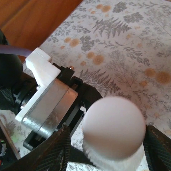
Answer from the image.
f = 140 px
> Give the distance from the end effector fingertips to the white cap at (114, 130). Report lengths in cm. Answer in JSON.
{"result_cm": 1.7}
